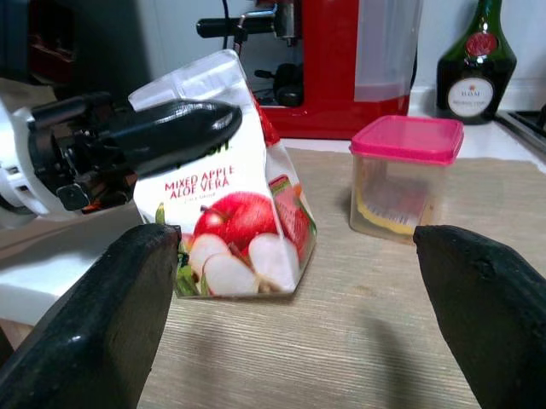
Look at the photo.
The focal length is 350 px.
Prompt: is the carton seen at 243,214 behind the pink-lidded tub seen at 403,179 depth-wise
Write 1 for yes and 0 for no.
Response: 0

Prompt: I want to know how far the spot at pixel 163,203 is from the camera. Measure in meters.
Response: Around 0.170 meters.

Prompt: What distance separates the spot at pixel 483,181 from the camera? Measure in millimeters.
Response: Around 308 millimeters.

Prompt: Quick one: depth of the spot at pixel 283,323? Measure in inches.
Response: Around 6.4 inches.

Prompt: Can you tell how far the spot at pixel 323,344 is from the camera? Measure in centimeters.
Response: Around 15.1 centimeters.

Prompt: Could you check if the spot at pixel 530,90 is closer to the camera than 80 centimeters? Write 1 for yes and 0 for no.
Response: 1

